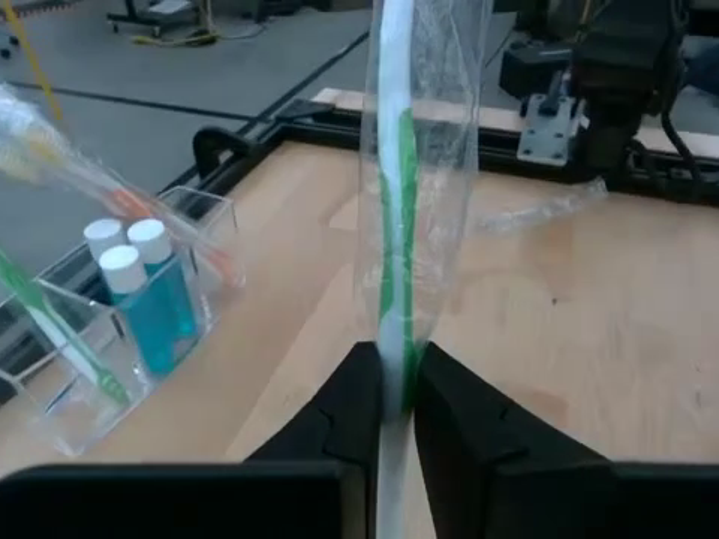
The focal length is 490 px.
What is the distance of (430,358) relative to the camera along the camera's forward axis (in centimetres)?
9.4

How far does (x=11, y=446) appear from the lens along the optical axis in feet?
0.943

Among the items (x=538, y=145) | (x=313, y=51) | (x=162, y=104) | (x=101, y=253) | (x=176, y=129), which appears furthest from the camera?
(x=313, y=51)

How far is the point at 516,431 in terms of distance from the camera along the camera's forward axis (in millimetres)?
65

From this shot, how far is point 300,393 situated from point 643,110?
16.39 inches

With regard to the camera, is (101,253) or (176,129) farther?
(176,129)

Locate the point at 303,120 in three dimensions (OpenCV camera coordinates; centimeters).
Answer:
(-7.1, -18.6, 60.7)

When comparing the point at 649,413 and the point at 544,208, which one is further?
the point at 544,208

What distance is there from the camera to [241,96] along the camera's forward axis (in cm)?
297.5

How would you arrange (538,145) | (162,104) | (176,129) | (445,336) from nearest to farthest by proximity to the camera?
1. (445,336)
2. (538,145)
3. (176,129)
4. (162,104)

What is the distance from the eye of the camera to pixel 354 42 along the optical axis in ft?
12.268

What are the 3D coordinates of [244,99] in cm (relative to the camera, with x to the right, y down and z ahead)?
(-69.9, -103.4, 293.3)

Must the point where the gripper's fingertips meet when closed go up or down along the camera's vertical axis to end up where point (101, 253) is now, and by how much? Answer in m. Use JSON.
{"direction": "up", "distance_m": 0.030}

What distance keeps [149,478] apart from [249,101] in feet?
10.253

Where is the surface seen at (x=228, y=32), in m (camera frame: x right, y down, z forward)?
(-1.109, -2.004, 4.060)

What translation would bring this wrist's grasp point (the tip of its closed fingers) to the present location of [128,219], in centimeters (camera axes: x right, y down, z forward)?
(-15.6, -5.2, 19.7)

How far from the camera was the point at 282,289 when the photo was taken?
0.397 metres

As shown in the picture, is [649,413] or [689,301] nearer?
[649,413]

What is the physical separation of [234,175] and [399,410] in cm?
46.7

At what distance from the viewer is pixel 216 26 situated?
4.148m

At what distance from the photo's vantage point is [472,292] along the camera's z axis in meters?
0.392

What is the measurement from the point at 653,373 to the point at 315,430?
1.109ft

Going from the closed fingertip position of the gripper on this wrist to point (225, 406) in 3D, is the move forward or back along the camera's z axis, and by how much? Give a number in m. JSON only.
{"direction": "forward", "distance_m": 0.203}

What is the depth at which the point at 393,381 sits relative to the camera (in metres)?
0.098

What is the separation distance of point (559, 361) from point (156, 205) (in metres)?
0.294

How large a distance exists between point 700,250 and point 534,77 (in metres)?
3.024

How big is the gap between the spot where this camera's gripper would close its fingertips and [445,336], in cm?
25.5
